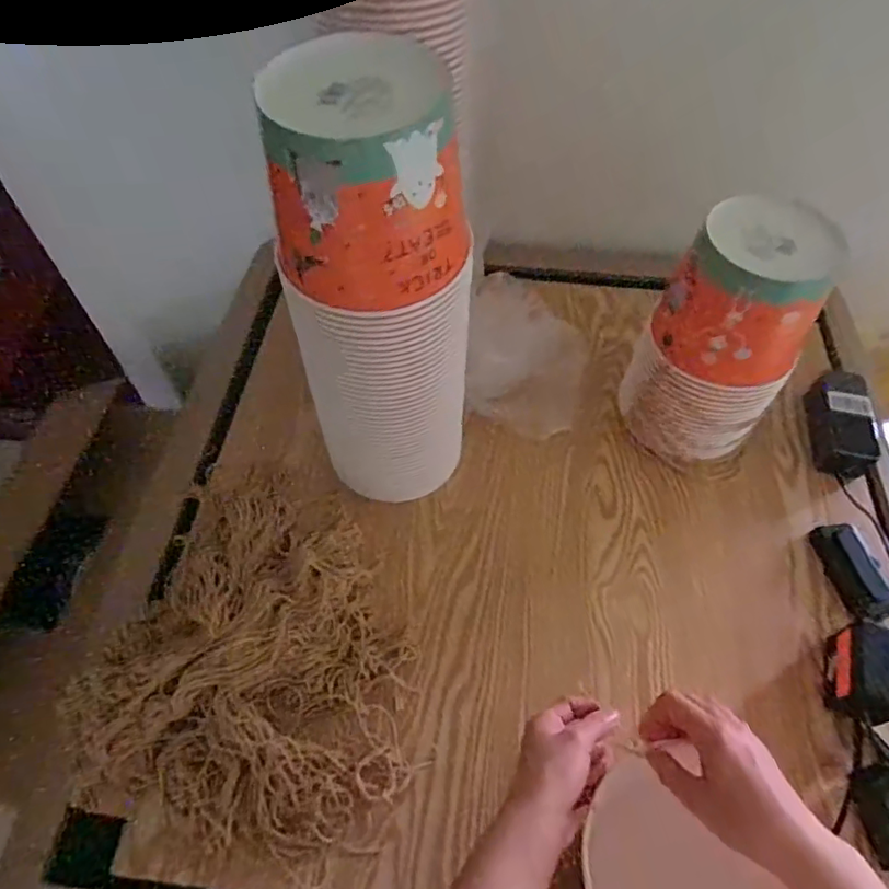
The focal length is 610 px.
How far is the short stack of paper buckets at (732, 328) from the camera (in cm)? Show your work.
Endpoints: (798, 203), (662, 457)
Real size ≈ 31.0 cm
Size in pixels = √((798 − 662)² + (457 − 203)²) = 288 px
Distance from the camera = focal length × real size / size in pixels = 610 × 31.0 / 288 = 65.7 cm
